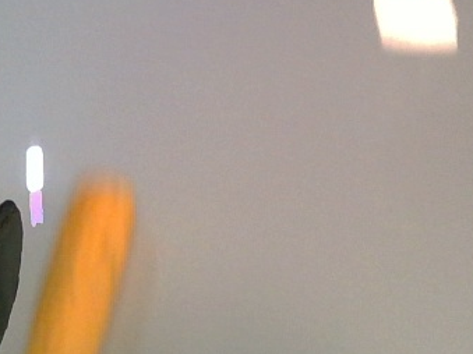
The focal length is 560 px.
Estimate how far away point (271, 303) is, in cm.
39.2
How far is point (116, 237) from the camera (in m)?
0.376
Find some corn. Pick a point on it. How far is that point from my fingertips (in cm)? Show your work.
Where the fingertips would meet: pixel (247, 224), depth ≈ 10.0 cm
Corn: pixel (80, 294), depth ≈ 34.2 cm
Ahead = object depth - fingertip depth = 34.2 - 10.0 = 24.2 cm
Right of the fingertips ≈ -8.4 cm
Down from the fingertips ≈ 9.8 cm
Distance = sqrt(ahead^2 + right^2 + down^2) = sqrt(24.2^2 + (-8.4)^2 + 9.8^2) = 27.4 cm
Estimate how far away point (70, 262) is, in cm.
35.4
